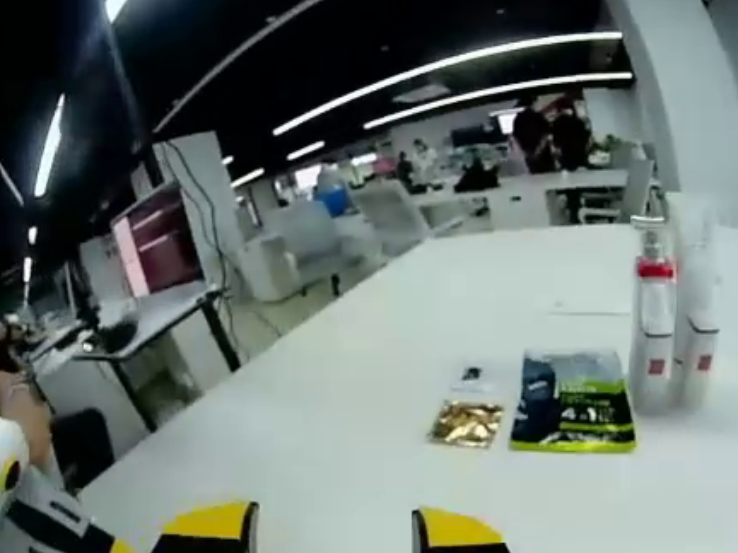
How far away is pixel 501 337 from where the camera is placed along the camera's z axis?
1.513ft

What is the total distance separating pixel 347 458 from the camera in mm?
310

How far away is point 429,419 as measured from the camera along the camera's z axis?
339mm

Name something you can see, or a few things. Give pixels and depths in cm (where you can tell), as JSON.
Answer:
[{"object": "gold sachet", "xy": [463, 424], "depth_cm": 31.7}, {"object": "dark green packet", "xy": [578, 401], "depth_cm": 28.7}, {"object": "pump bottle", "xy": [653, 333]}, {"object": "small clear sachet", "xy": [474, 376]}]

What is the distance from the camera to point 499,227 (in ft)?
7.50

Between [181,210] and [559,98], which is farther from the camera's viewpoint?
[559,98]

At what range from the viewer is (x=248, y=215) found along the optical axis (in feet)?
12.55

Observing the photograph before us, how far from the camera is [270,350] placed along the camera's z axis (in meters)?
0.63

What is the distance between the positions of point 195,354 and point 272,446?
1745 mm

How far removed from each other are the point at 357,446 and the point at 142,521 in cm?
24.9

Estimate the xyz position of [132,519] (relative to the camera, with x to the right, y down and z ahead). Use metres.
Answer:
(-0.249, 0.250, 0.256)

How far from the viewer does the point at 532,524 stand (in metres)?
0.19

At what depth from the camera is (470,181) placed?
258.3cm

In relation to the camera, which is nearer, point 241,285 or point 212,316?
point 212,316

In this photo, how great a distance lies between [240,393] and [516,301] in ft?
1.51

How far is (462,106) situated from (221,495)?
227.84 inches

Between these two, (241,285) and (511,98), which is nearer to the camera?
(241,285)

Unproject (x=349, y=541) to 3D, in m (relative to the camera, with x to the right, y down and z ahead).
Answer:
(-0.009, 0.193, 0.213)
